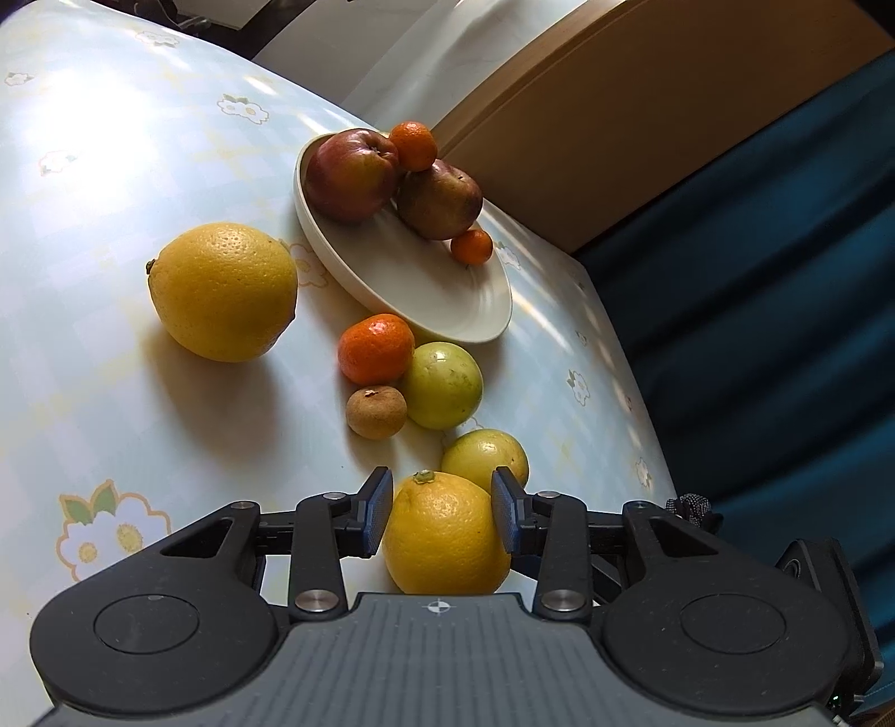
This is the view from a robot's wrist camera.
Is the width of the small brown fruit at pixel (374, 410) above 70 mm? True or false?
False

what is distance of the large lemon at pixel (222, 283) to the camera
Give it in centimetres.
12.8 cm

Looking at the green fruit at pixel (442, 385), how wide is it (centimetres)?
4.2 cm

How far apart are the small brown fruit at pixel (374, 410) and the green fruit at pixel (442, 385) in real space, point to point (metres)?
0.041 m

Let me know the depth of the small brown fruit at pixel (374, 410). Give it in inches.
7.5 in

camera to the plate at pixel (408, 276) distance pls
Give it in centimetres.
28.7 cm

